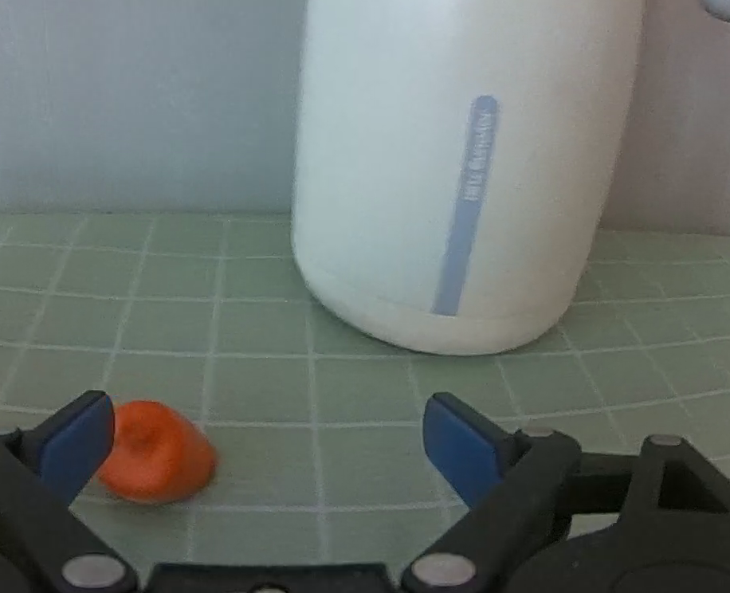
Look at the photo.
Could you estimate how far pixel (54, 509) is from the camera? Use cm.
approximately 6.4 cm

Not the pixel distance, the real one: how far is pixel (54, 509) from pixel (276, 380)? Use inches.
approximately 5.6 in

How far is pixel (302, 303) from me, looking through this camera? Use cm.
approximately 24.6 cm

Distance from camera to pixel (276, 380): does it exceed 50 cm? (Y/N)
N

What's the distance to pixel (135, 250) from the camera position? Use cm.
approximately 26.3 cm

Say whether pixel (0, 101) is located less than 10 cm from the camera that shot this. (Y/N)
N

